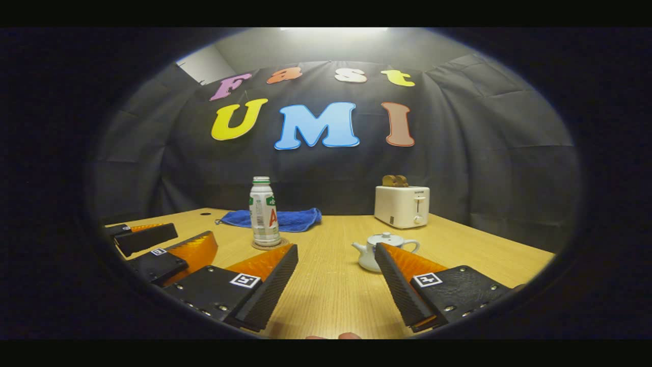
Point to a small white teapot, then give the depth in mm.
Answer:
(369,260), 235 mm

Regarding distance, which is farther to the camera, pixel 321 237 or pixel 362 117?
pixel 362 117

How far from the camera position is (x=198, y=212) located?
608 mm

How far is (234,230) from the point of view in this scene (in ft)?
1.45

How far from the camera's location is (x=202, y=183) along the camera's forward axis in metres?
0.60

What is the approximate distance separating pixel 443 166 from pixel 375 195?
39.7 centimetres

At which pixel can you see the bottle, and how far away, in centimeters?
(264, 212), 31.5 centimeters

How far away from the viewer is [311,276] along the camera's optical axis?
0.22m

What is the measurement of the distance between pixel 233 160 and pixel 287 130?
314mm

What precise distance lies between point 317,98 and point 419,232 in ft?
2.56

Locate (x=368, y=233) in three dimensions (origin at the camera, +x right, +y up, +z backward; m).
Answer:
(0.126, -0.130, -0.444)

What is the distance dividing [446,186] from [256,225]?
2.523 ft

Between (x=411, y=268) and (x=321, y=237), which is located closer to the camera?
(x=411, y=268)

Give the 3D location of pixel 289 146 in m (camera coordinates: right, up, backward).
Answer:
(-0.162, 0.242, -0.627)

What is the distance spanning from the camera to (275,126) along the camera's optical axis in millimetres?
615

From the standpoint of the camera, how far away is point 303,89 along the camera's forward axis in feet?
1.97

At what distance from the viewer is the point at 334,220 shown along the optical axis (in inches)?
24.11

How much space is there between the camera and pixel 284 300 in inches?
6.07
